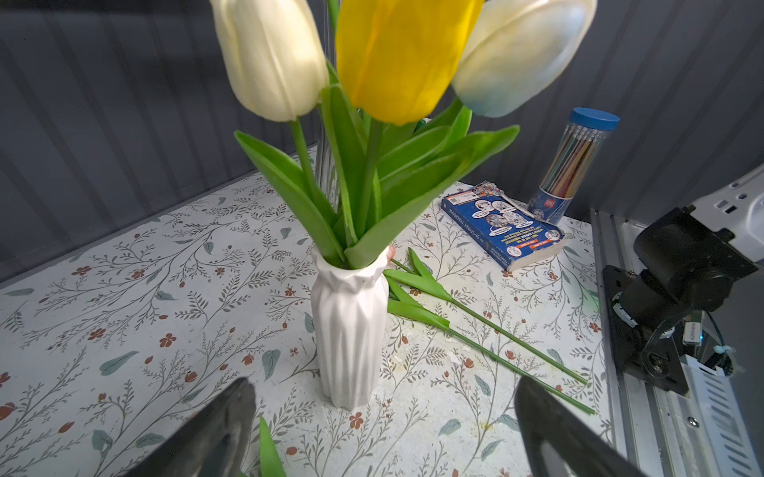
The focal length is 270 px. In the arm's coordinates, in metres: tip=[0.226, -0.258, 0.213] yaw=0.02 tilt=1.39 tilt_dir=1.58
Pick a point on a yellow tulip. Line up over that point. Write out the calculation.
Yellow tulip: pixel (401, 40)
Spot straight below the gripper: below the image
Error right in the image ~ 0.000 m
Error up in the image ~ 0.028 m
Image right, in the arm's axes = (cos(yaw), sin(yaw)) = (cos(0.02), sin(0.02)) = (1.000, 0.020)
Image up, in the arm's axes = (-sin(yaw), cos(yaw)) = (-0.020, 1.000)
Move = error right * image right + error up * image up = 0.000 * (1.000, 0.020) + 0.028 * (-0.020, 1.000) = (-0.001, 0.028) m
New position = tip + move = (0.226, -0.258) + (-0.001, 0.028) = (0.225, -0.230) m
Distance to move = sqrt((-0.001)**2 + 0.028**2) = 0.028 m
Already lined up (within 0.02 m)? 0.028 >= 0.02, so no
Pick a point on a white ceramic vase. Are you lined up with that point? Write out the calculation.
White ceramic vase: pixel (348, 295)
Spot straight below the gripper: below the image
Error right in the image ~ -0.020 m
Error up in the image ~ 0.074 m
Image right, in the arm's axes = (cos(yaw), sin(yaw)) = (cos(0.02), sin(0.02)) = (1.000, 0.020)
Image up, in the arm's axes = (-sin(yaw), cos(yaw)) = (-0.020, 1.000)
Move = error right * image right + error up * image up = -0.020 * (1.000, 0.020) + 0.074 * (-0.020, 1.000) = (-0.021, 0.074) m
New position = tip + move = (0.226, -0.258) + (-0.021, 0.074) = (0.205, -0.184) m
Distance to move = sqrt((-0.021)**2 + 0.074**2) = 0.077 m
Lined up (within 0.02 m)? 0.077 >= 0.02, so no
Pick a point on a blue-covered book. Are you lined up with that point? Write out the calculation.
Blue-covered book: pixel (518, 239)
Spot straight below the gripper: below the image
Error right in the image ~ 0.246 m
Error up in the image ~ 0.322 m
Image right, in the arm's axes = (cos(yaw), sin(yaw)) = (cos(0.02), sin(0.02)) = (1.000, 0.020)
Image up, in the arm's axes = (-sin(yaw), cos(yaw)) = (-0.020, 1.000)
Move = error right * image right + error up * image up = 0.246 * (1.000, 0.020) + 0.322 * (-0.020, 1.000) = (0.240, 0.327) m
New position = tip + move = (0.226, -0.258) + (0.240, 0.327) = (0.466, 0.069) m
Distance to move = sqrt(0.240**2 + 0.327**2) = 0.406 m
Lined up (within 0.02 m)? 0.406 >= 0.02, so no
